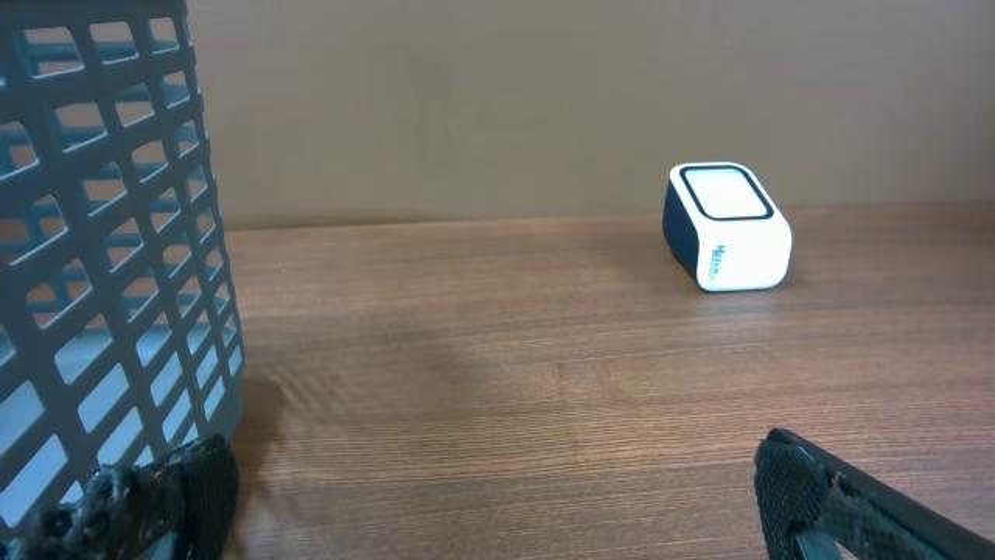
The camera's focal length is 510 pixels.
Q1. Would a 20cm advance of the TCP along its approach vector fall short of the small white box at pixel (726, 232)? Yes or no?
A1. Yes.

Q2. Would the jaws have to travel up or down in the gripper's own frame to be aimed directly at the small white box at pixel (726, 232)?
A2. Down.

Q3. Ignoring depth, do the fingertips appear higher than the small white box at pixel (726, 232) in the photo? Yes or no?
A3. No.

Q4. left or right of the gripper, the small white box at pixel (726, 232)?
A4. Right.

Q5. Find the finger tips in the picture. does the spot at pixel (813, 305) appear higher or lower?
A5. Higher.

